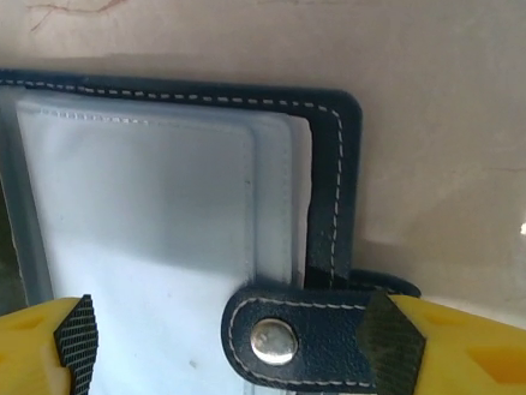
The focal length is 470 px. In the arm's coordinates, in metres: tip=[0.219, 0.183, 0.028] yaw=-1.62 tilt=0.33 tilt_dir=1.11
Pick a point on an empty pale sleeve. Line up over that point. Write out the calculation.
Empty pale sleeve: at (159, 215)
Spot straight below the gripper: (241, 299)
Offset right in the image ≈ -0.019 m
Offset up in the image ≈ 0.016 m
Image right, in the arm's axes = (cos(yaw), sin(yaw)) = (cos(-1.62), sin(-1.62)) = (-0.049, -0.999)
Image up, in the arm's axes = (-sin(yaw), cos(yaw)) = (0.999, -0.049)
Move = offset right × image right + offset up × image up = -0.019 × (-0.049, -0.999) + 0.016 × (0.999, -0.049) = (0.017, 0.018) m
Goal = tip + move = (0.219, 0.183) + (0.017, 0.018) = (0.236, 0.201) m
Distance to move = √(0.017² + 0.018²) = 0.025 m
Lined up already (within 0.02 m)? 0.025 ≥ 0.02, so no
